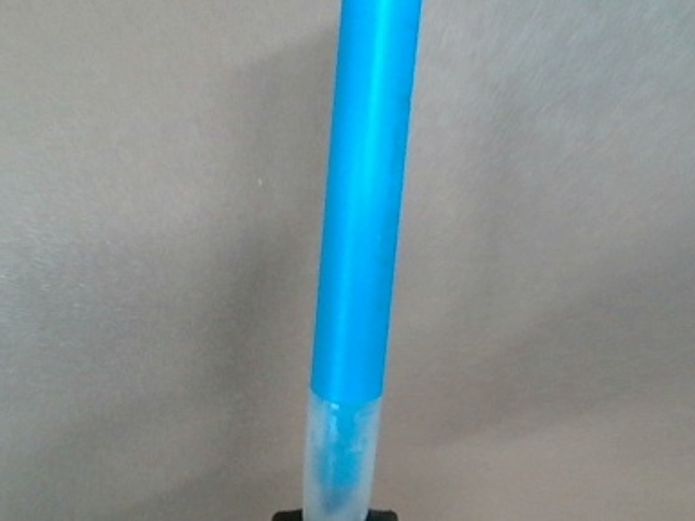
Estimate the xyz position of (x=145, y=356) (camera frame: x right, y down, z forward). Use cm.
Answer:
(-6.3, 3.0, 22.1)

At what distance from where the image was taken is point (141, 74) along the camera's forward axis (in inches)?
8.29

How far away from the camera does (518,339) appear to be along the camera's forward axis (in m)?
0.220

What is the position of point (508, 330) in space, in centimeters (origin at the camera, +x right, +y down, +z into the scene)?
(5.1, 2.3, 21.9)

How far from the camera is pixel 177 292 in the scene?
0.218 m

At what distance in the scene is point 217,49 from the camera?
209 millimetres

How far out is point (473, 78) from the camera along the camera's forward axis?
0.687 ft

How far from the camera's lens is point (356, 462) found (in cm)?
14.1

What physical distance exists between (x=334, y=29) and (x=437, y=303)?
8.8cm

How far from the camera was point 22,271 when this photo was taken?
0.218m

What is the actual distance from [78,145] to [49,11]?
0.126ft

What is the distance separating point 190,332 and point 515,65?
0.128 m

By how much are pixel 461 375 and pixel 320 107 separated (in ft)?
0.309

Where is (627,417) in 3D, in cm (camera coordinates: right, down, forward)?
(9.2, 5.2, 22.3)

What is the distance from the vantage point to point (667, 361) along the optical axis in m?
0.220

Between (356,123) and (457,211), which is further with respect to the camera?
(457,211)

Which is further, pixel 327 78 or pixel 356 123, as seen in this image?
pixel 327 78

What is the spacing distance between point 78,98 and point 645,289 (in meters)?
0.183

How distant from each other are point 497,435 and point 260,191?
0.356 feet

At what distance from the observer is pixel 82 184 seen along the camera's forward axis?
0.705ft
